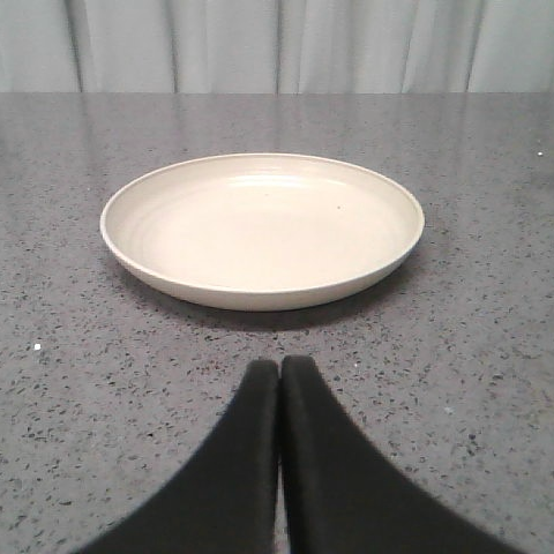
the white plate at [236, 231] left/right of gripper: left
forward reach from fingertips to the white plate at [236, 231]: 0.256 meters
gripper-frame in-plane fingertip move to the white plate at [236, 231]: left: 0.022 meters / down: 0.054 meters
